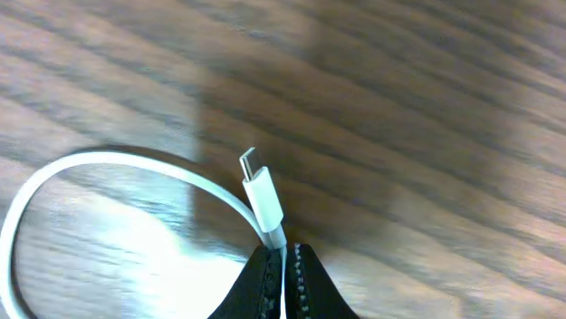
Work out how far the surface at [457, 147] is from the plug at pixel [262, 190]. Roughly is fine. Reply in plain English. That's roughly 6 centimetres.
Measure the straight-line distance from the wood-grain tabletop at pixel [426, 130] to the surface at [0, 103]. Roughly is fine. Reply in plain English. Around 12 centimetres, point to point.
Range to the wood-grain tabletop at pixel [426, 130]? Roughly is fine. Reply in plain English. Roughly 9 centimetres from the viewpoint.
